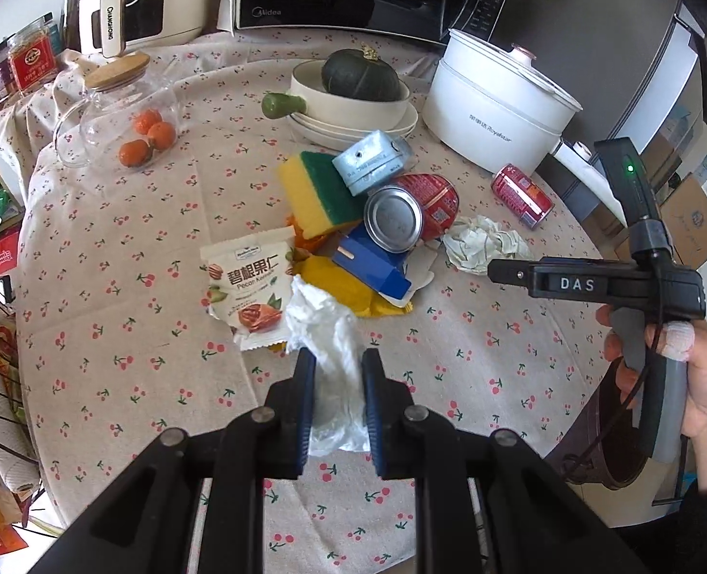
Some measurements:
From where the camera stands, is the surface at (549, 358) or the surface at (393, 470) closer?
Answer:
the surface at (393, 470)
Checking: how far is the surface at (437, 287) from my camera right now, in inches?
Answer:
10.2 inches
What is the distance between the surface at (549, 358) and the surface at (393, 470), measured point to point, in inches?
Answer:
10.3 inches
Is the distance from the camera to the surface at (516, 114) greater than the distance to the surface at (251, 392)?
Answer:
yes
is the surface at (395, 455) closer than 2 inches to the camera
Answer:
no
